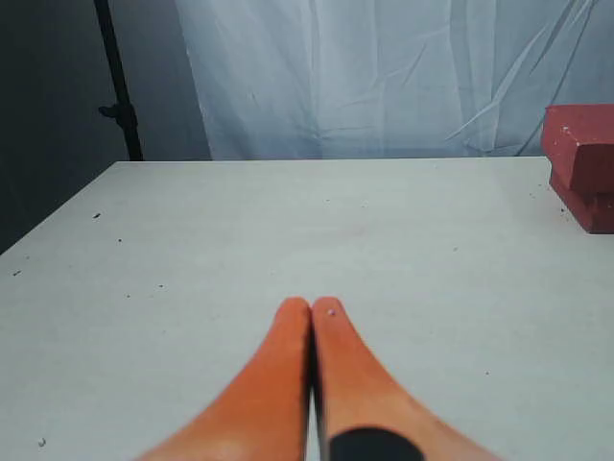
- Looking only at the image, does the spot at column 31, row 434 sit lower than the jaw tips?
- Yes
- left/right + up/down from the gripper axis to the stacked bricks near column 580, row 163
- Right: 26.3 cm, then down: 4.8 cm
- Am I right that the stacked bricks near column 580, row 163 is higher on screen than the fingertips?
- Yes
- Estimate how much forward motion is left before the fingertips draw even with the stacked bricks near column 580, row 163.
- ~34.4 cm
